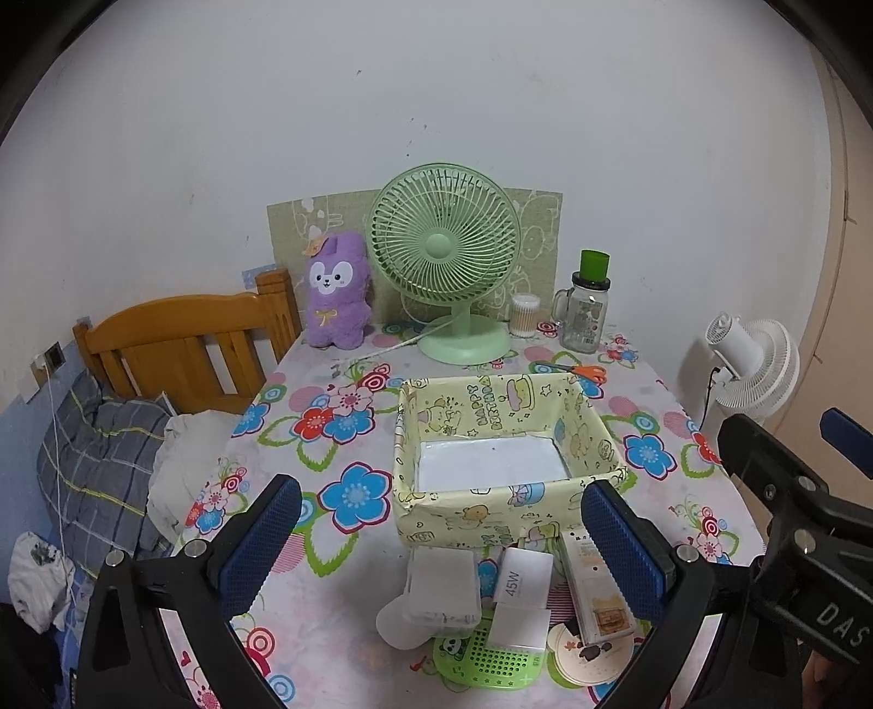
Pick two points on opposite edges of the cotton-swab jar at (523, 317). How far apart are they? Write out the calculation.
Physical size ≈ 8.7 cm
Opposite edges: (520, 337), (527, 294)
Size in the image = √((527 - 520)² + (337 - 294)²) = 44 px
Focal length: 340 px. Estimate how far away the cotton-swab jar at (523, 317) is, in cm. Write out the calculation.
Distance = focal length × physical size / size in the image = 340 × 8.7 / 44 = 67.2 cm
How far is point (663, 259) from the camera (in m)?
0.616
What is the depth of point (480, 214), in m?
0.391
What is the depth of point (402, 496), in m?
0.236
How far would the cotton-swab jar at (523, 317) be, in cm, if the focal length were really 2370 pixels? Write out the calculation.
Distance = focal length × physical size / size in the image = 2370 × 8.7 / 44 = 468.6 cm
